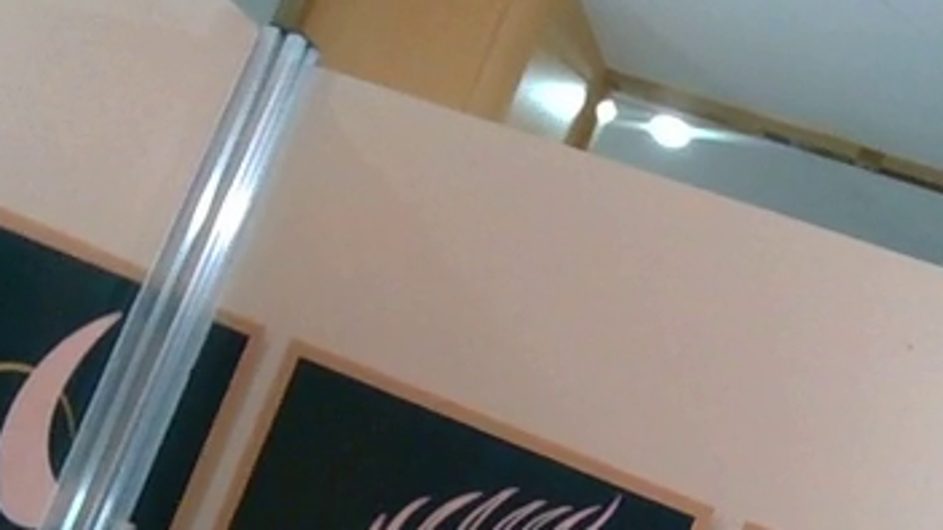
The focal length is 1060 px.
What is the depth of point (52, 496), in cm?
75.6
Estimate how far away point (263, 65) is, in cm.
77.5
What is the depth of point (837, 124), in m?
3.325
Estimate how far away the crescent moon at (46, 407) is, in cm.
72.8
